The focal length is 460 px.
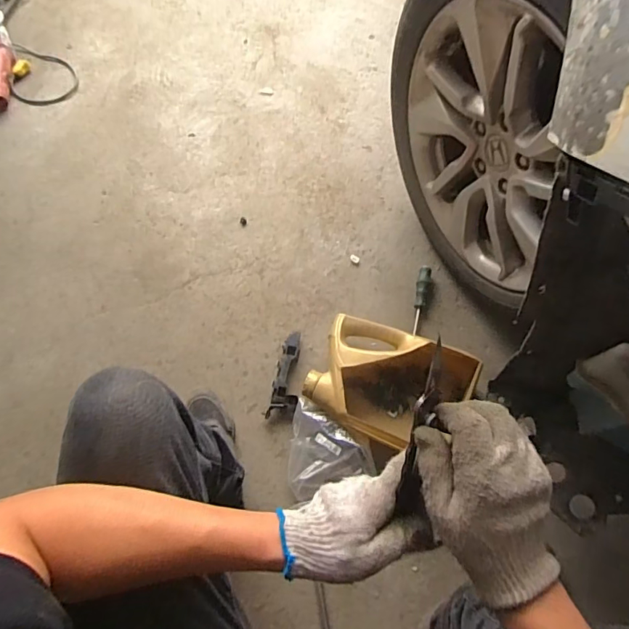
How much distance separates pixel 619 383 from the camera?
0.531m

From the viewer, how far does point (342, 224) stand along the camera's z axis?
42.50 inches

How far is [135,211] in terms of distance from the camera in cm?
109.9

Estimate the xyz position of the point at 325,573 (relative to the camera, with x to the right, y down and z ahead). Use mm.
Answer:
(9, 208, 370)

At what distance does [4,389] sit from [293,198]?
73.5cm

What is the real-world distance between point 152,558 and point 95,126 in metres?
1.149

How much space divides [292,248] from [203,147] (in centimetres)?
37.2

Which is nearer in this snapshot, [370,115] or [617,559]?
[617,559]

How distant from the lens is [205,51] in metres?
1.308

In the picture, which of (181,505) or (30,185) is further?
(30,185)

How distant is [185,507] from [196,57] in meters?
1.295

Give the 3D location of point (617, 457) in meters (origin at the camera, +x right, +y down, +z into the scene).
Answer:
(0.450, 0.212, 0.685)

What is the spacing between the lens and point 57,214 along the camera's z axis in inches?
42.97

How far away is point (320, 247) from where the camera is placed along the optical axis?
105.4cm

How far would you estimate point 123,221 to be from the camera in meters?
1.088

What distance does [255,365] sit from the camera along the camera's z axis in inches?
37.32

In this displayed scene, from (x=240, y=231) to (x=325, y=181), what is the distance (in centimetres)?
24.2

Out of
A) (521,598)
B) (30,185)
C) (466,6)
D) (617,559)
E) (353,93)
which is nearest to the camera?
(521,598)

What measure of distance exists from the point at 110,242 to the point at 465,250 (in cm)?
79.3

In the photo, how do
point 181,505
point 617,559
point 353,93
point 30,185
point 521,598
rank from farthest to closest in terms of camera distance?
point 353,93
point 30,185
point 617,559
point 181,505
point 521,598

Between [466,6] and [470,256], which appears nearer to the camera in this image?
[466,6]

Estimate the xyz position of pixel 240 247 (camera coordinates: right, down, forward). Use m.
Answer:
(-0.170, -0.153, 1.054)

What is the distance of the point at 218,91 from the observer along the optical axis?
124.2 cm
